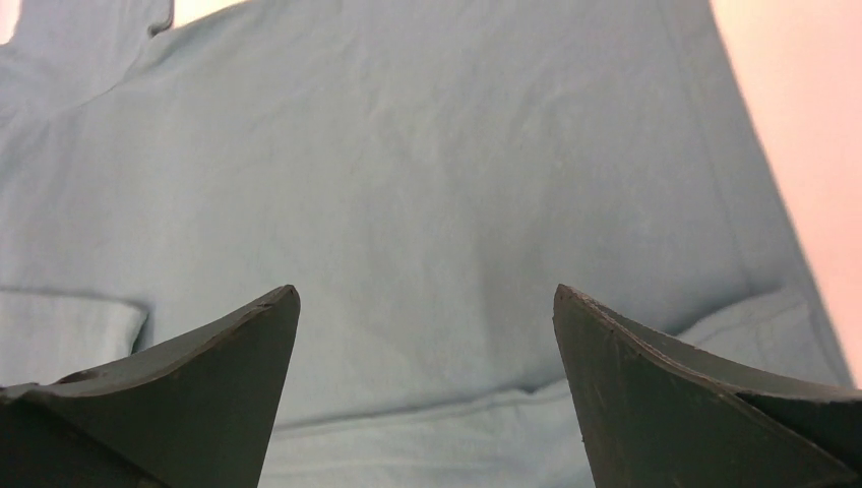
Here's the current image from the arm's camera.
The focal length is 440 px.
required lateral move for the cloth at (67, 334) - left
